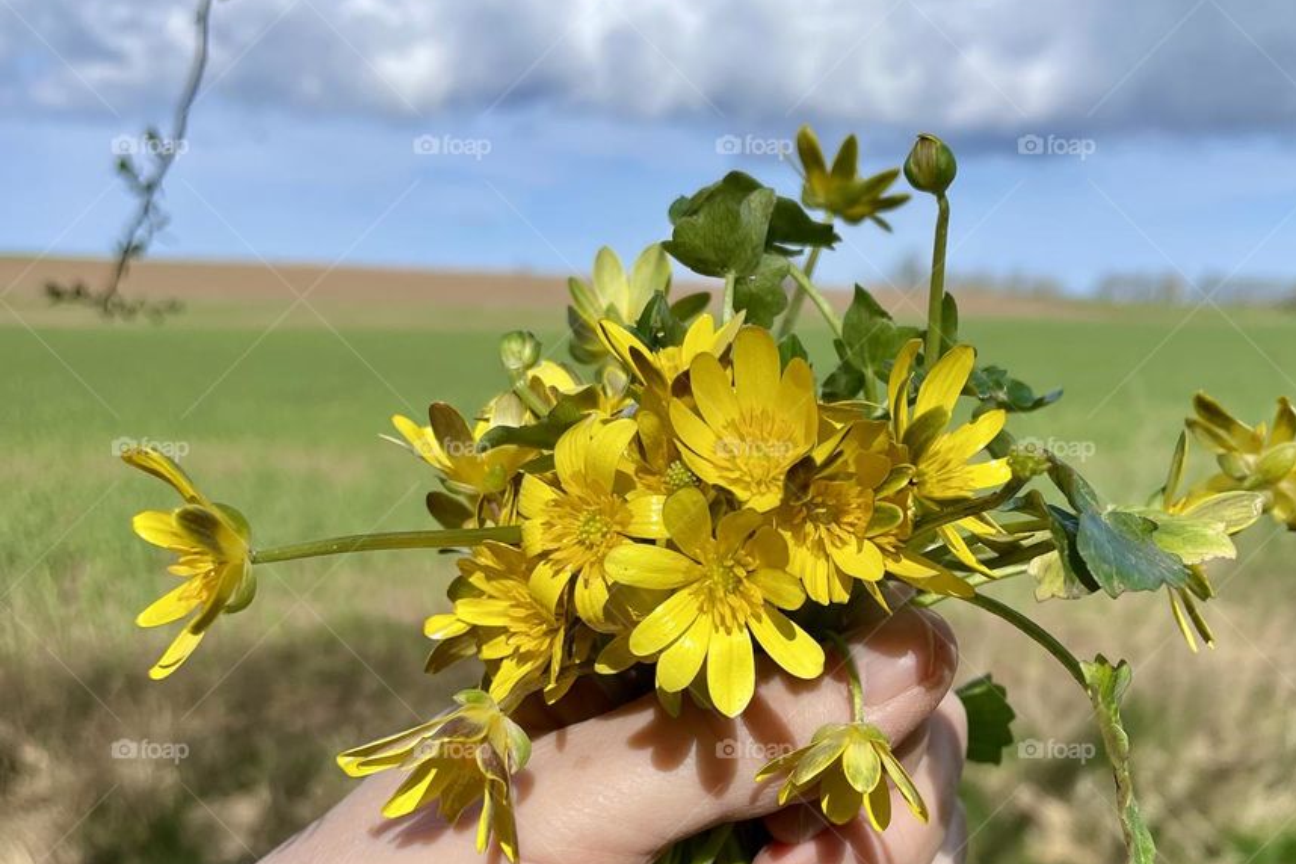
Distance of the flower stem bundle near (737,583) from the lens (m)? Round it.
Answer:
0.23 meters
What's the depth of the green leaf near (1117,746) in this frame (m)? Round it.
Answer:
0.24 meters
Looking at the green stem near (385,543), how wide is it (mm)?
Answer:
2 millimeters
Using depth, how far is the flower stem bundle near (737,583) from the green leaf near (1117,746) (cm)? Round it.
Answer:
6 centimeters
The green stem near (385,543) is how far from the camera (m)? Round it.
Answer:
0.24 meters
